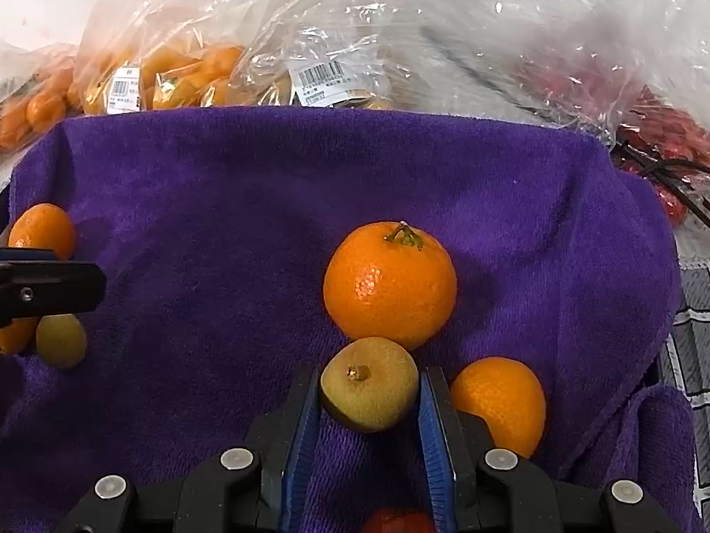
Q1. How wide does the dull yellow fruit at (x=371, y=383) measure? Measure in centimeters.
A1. In reality, the dull yellow fruit at (x=371, y=383) is 2.4 cm wide.

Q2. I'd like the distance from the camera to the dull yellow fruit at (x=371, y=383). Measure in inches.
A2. The dull yellow fruit at (x=371, y=383) is at a depth of 4.1 in.

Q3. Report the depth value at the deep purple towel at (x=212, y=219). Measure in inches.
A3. The deep purple towel at (x=212, y=219) sits 7.5 in from the camera.

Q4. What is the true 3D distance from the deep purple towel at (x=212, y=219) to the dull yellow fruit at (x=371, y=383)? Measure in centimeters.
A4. The 3D distance between the deep purple towel at (x=212, y=219) and the dull yellow fruit at (x=371, y=383) comes to 12.5 cm.

